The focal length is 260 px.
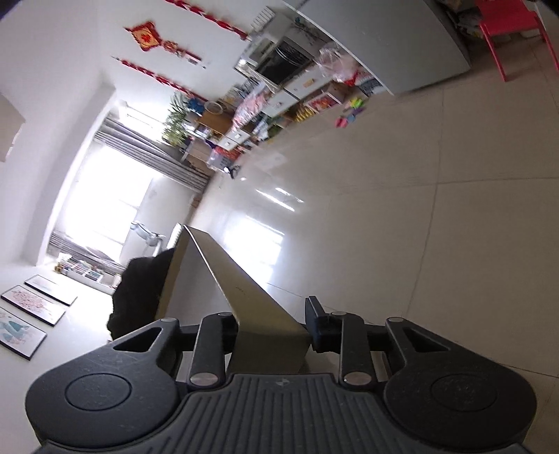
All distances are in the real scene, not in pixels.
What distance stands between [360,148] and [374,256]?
730 millimetres

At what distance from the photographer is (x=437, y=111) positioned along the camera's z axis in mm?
1019

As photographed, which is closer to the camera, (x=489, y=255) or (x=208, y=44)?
(x=489, y=255)

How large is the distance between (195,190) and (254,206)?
9.015 ft

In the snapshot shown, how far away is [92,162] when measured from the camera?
12.368 ft

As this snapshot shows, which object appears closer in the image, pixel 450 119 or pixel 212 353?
pixel 212 353

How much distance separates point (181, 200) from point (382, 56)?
4.490m

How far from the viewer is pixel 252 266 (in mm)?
2067

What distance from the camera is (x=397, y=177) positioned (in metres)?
1.149

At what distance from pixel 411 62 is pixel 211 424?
1.462m

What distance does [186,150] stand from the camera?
4.157 m

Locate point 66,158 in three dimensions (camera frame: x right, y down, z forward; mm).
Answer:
(-3156, -1226, 2768)

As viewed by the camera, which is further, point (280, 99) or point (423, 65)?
point (280, 99)

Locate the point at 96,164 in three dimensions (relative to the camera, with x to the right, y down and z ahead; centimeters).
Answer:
(-339.3, -142.1, 381.8)

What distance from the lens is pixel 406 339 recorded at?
0.074 meters

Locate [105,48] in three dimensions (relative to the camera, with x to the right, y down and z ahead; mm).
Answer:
(-2153, -2376, 2007)

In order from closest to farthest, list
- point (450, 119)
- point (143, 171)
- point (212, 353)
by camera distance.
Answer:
point (212, 353) → point (450, 119) → point (143, 171)

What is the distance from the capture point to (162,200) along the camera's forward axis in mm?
4582

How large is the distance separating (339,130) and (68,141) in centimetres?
375.0

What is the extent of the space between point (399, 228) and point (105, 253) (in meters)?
4.901

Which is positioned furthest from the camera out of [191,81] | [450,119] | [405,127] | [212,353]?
[191,81]

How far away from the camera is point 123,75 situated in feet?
8.486

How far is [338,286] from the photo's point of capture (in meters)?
1.227
